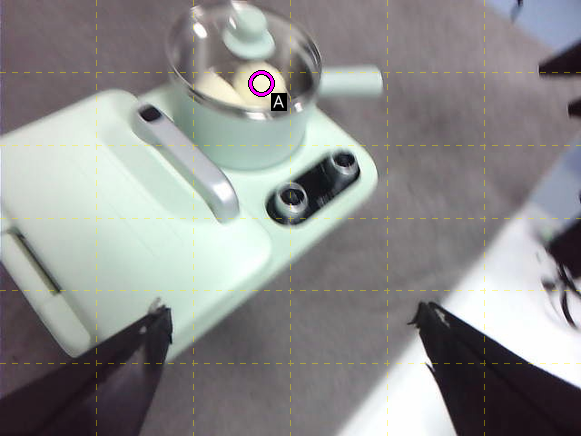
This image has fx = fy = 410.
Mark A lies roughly 354 mm from the fingertips.
